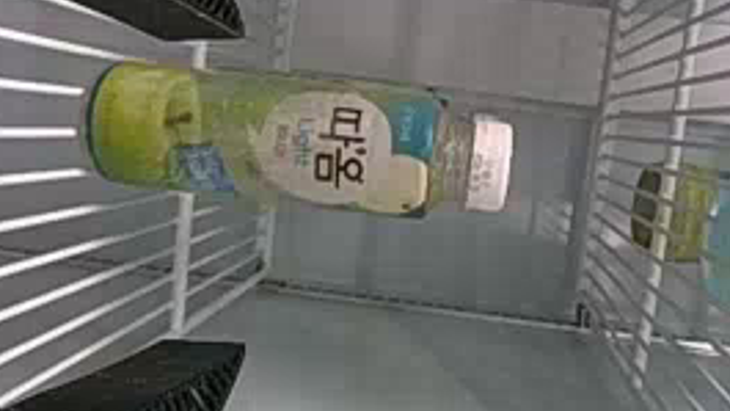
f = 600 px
To fit around the bottle at pixel (356, 144), the fingers should spread 2 inches.
Measured along its longest side, the bottle at pixel (356, 144) is about 7 inches.
The camera sees the bottle at pixel (356, 144) at a depth of 10 inches.
